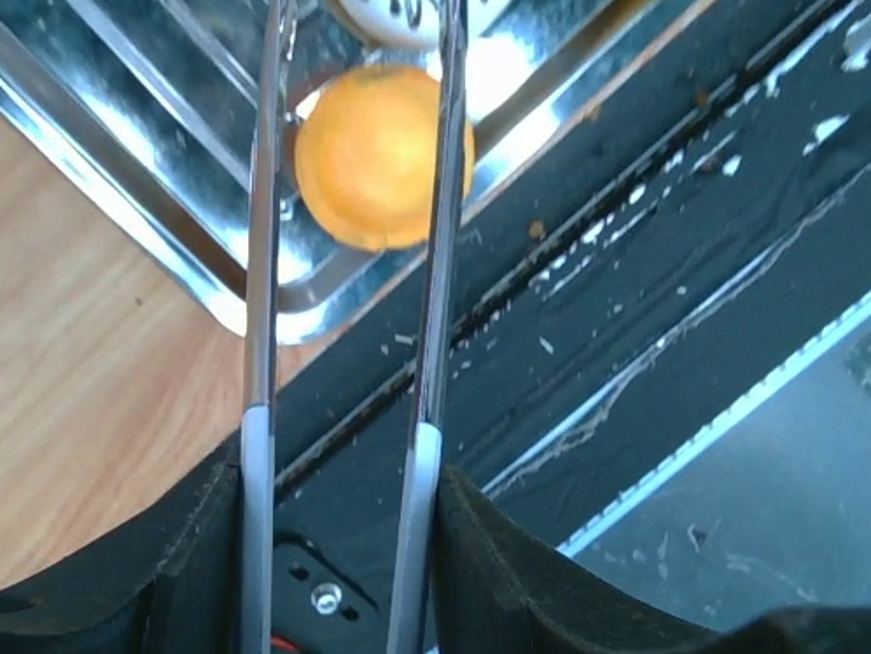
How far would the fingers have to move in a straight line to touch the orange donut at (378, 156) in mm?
140
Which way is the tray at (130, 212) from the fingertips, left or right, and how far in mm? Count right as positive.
-77
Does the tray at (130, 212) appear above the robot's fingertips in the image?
yes
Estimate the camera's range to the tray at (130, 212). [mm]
267
